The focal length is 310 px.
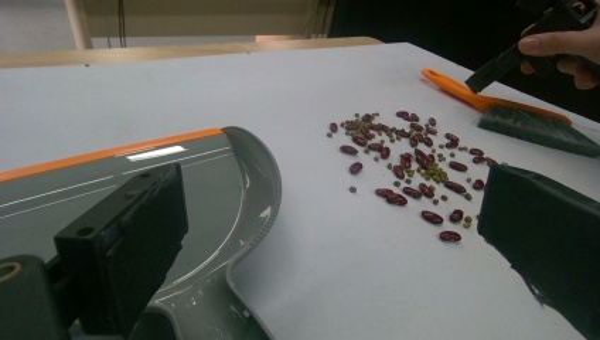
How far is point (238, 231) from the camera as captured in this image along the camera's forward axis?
184mm

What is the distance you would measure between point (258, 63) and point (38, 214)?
315 mm

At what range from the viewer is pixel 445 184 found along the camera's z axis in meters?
0.27

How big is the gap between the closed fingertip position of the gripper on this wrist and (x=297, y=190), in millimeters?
119

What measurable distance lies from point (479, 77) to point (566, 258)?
1.304 feet

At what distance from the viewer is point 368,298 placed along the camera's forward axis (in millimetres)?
169

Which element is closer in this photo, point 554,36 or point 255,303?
point 255,303

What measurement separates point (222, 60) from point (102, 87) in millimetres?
156

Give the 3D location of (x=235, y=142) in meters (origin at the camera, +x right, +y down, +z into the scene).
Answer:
(-0.052, -0.022, 0.246)

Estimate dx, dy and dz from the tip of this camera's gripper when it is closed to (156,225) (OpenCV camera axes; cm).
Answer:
(-4.5, 1.2, -3.6)

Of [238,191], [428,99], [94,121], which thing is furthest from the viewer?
[428,99]

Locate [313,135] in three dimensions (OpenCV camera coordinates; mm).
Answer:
(13, -33, 295)

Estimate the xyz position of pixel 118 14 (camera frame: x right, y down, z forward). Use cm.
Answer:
(-73.8, -62.9, 123.5)

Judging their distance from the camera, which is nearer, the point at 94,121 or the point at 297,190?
the point at 297,190

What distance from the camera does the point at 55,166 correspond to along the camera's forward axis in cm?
19.3

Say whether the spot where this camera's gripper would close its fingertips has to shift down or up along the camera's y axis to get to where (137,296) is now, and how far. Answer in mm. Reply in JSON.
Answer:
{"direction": "down", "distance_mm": 26}

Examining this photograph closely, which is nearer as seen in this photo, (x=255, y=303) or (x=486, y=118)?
(x=255, y=303)

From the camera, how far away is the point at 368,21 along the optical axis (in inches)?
50.08

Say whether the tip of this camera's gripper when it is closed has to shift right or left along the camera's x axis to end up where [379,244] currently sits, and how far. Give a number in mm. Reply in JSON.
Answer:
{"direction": "right", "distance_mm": 43}

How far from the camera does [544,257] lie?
7.3 centimetres

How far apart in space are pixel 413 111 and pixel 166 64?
0.31m

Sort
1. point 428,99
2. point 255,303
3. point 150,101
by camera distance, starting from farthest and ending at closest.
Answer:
point 428,99 → point 150,101 → point 255,303

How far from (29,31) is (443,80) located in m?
2.57

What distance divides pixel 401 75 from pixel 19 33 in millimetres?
2514

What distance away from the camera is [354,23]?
53.48 inches

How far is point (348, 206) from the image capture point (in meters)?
0.23

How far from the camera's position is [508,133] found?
1.221 ft
